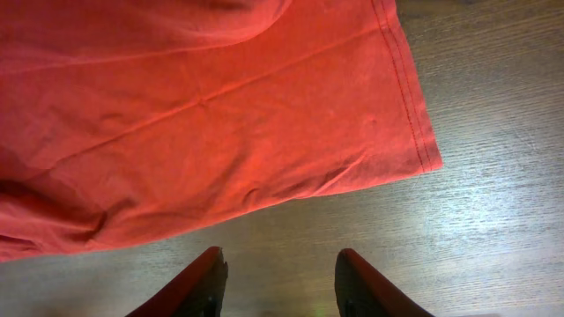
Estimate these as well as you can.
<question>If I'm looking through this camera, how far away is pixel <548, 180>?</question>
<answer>9.3 in.</answer>
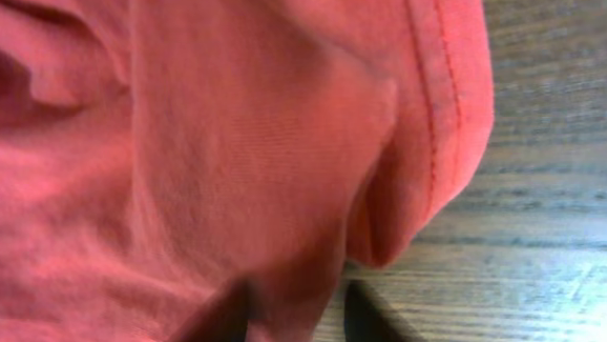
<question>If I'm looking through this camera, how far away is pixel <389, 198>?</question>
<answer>3.8 in.</answer>
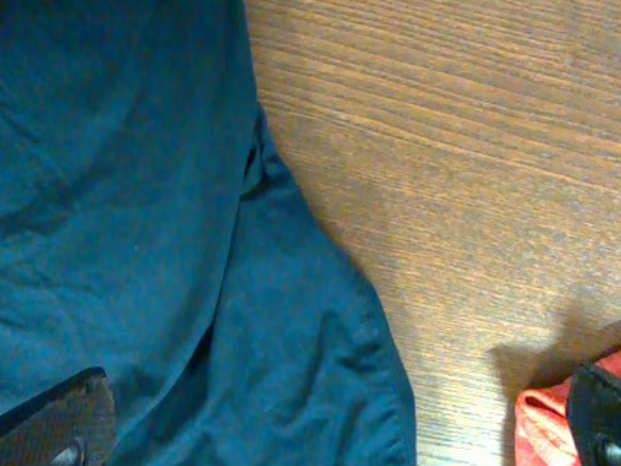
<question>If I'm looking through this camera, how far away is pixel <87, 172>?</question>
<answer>8.4 in.</answer>
